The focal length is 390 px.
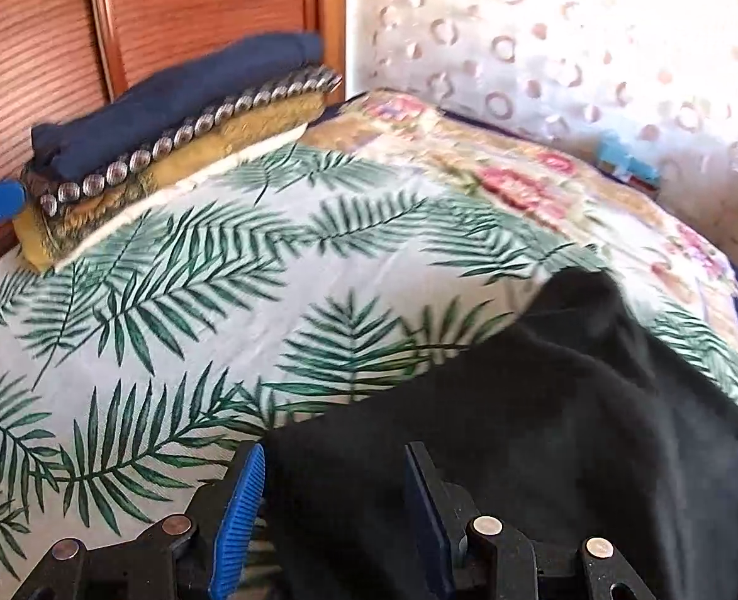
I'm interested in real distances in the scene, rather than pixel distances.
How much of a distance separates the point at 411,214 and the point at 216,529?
300 millimetres

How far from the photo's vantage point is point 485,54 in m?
1.62

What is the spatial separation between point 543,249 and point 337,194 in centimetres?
18.7

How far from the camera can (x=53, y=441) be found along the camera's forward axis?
0.524 feet

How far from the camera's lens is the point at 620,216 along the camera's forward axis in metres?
0.95

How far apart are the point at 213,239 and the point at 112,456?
186 millimetres

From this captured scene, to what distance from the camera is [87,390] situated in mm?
187

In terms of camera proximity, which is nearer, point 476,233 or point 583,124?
point 476,233

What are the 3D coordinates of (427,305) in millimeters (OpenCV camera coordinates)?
(39, 3, 258)

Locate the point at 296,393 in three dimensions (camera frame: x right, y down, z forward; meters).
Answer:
(-0.039, 0.050, 0.207)

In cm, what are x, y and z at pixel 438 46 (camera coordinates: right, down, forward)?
(39.2, -133.4, 172.0)

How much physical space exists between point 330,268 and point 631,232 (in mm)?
991

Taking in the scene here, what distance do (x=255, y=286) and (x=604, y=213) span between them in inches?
40.99

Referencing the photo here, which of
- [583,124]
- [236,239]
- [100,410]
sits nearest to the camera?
[100,410]

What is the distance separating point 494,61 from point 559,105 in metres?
0.37

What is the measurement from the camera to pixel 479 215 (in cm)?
33.9

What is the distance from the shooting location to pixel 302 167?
39.1 centimetres

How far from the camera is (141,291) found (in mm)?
250

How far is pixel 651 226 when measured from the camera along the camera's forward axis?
940 mm

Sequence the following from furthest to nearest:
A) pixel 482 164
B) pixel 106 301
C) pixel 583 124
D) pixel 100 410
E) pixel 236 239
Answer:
pixel 583 124
pixel 482 164
pixel 236 239
pixel 106 301
pixel 100 410

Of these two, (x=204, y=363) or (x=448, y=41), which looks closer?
(x=204, y=363)

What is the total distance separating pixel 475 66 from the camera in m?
1.70

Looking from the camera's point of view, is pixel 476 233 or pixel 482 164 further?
pixel 482 164
